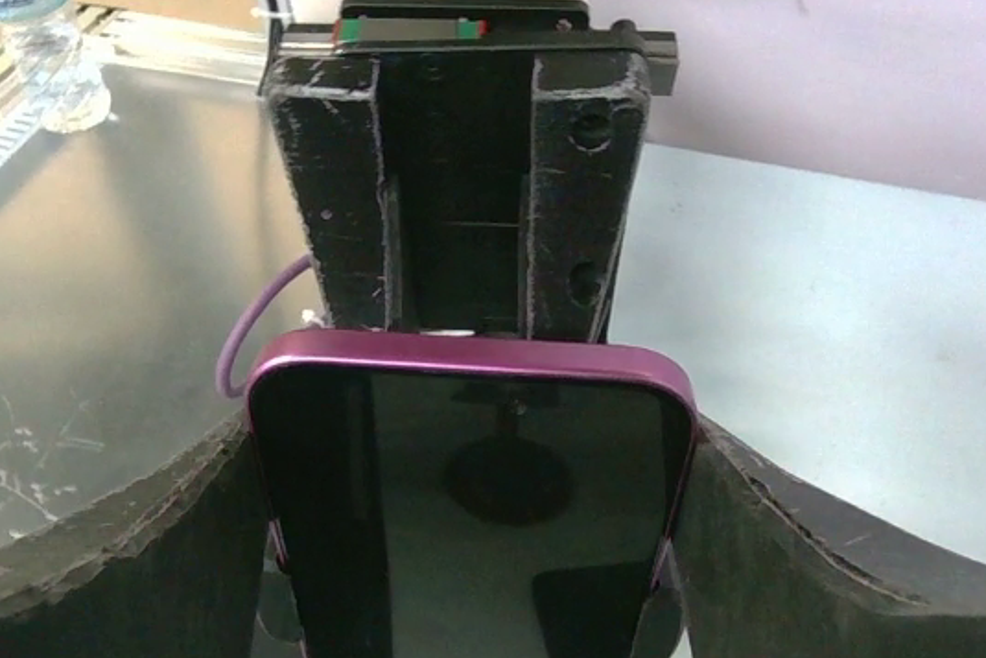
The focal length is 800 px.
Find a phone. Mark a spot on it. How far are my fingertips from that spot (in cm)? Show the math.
Where the fingertips would meet: pixel (470, 426), depth ≈ 14.9 cm
Phone: pixel (476, 459), depth ≈ 12.4 cm
Ahead = object depth - fingertip depth = 12.4 - 14.9 = -2.5 cm
Right of the fingertips ≈ 0.1 cm
Down from the fingertips ≈ 0.2 cm
Total distance = √(ahead² + right² + down²) = √((-2.5)² + 0.1² + 0.2²) = 2.5 cm
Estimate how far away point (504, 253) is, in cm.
18.0
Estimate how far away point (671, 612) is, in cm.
14.1
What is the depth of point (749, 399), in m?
0.49
